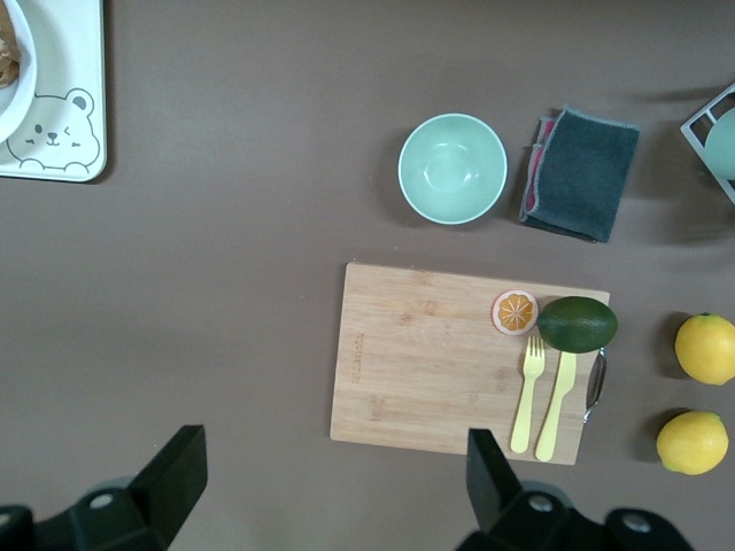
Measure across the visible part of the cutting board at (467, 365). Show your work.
Physical size: about 23.7 cm
Edge pixels: (458, 453), (478, 277)
Apparent size = sqrt((478 - 458)^2 + (453 - 277)^2) = 177 px
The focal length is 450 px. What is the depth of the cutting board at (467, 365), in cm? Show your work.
Depth = focal length * physical size / apparent size = 450 * 23.7 / 177 = 60.3 cm
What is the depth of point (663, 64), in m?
0.516
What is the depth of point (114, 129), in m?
0.545
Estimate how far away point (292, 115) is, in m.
0.538
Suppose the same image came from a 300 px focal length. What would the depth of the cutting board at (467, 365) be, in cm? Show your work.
Depth = focal length * physical size / apparent size = 300 * 23.7 / 177 = 40.2 cm
